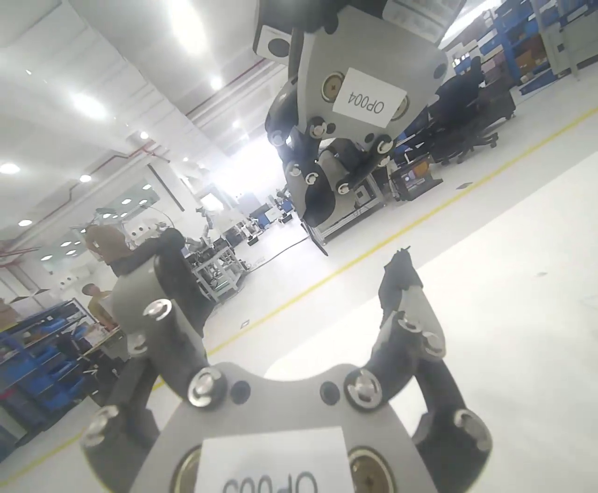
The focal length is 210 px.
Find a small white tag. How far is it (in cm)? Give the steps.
Pixel: (304, 461)
Opposite edges: (200, 460), (347, 460)
Span in pixels = 347 − 200 = 147 px
Physical span ≈ 3.4 cm
Distance = focal length × physical span / span in pixels = 210 × 3.4 / 147 = 4.9 cm
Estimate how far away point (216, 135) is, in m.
5.89
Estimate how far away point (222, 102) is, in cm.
513.0
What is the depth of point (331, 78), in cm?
9.6
